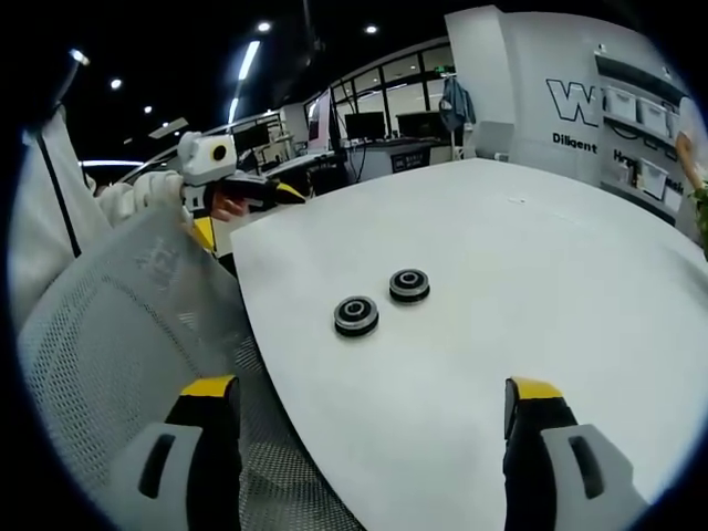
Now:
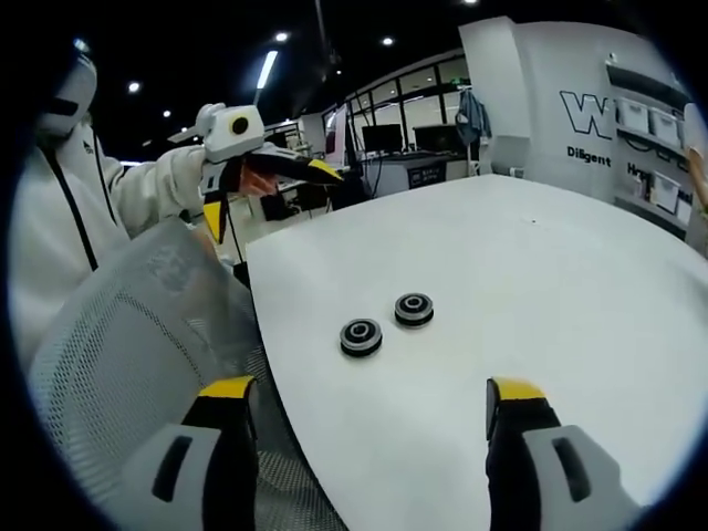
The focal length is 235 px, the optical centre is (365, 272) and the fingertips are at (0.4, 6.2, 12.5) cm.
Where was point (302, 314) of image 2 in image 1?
[292, 297]
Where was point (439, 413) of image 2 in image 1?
[443, 393]
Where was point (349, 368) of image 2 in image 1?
[344, 349]
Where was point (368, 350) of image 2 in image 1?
[363, 329]
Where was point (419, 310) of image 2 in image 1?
[415, 286]
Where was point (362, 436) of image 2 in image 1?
[364, 421]
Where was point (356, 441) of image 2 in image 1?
[358, 427]
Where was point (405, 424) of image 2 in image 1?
[409, 406]
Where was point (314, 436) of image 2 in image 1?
[310, 423]
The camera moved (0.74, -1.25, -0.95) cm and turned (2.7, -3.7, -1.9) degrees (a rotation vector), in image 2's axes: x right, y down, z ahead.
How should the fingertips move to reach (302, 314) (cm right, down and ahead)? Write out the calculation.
In image 1: (292, 297)
Lens distortion: small
Corrected for the turn = (292, 297) rotated by (-2.7, 3.7, 1.9) degrees = (307, 306)
Parallax in y = 306 − 314 = -8 px, too small to triangulate
Depth ≈ 29.7 cm
Right of the camera ≈ -8.3 cm
Down from the camera ≈ 5.6 cm
From the fingertips = (right, down, depth) − fingertips = (-8.3, 5.6, 29.7) − (0.4, 6.2, 12.5) = (-8.7, -0.6, 17.2) cm
Between the fingers? no
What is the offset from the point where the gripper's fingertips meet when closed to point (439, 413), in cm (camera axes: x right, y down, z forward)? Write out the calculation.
In image 1: (443, 393)
Lens distortion: too large to triangulate
Depth ≈ 15.7 cm
Right of the camera ≈ 5.9 cm
Down from the camera ≈ 11.3 cm
From the fingertips = (right, down, depth) − fingertips = (5.9, 11.3, 15.7) − (0.4, 6.2, 12.5) = (5.5, 5.1, 3.2) cm
Between the fingers? no
